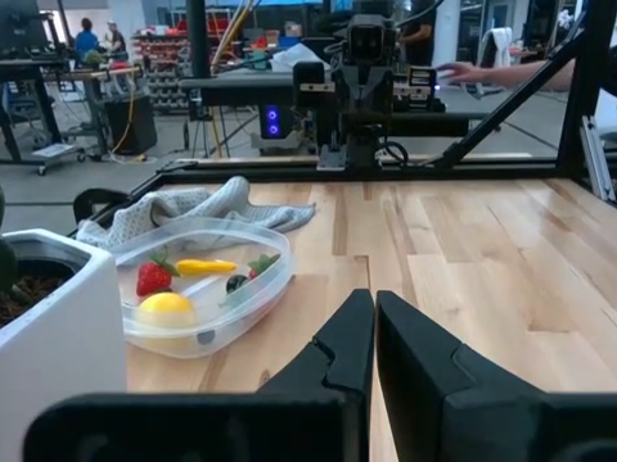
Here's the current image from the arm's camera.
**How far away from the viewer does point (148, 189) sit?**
About 78.5 cm.

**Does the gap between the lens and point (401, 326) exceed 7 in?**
No.

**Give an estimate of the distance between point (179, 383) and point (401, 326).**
About 29.4 cm.

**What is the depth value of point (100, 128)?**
About 461.5 cm.

